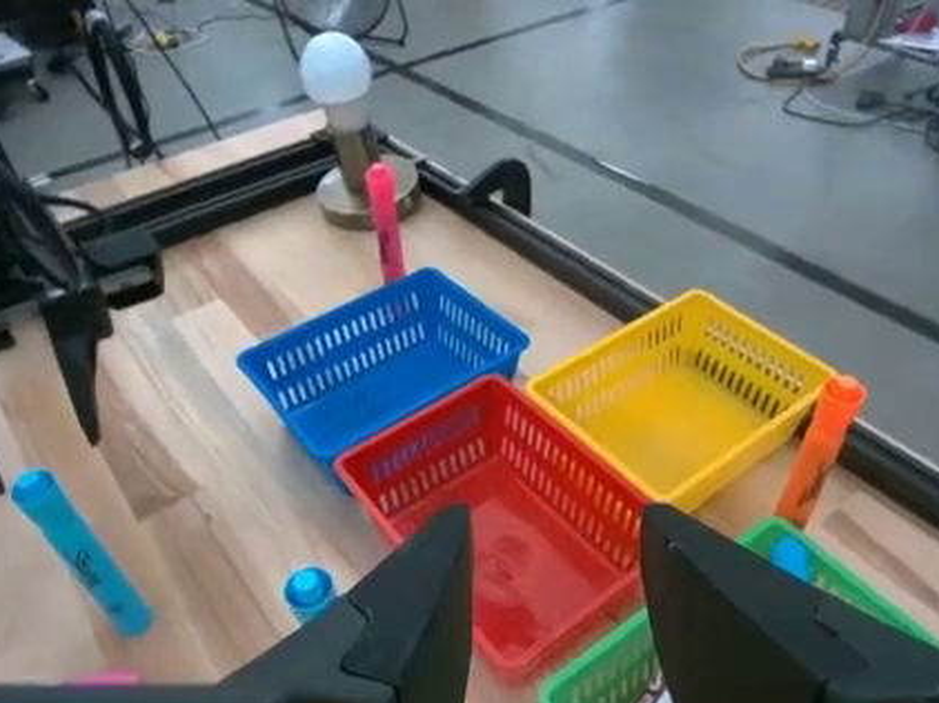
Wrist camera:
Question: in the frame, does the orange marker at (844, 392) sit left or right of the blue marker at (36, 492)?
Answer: right

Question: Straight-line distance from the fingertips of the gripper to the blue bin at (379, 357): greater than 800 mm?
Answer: no

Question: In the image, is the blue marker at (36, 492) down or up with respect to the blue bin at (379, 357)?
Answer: down

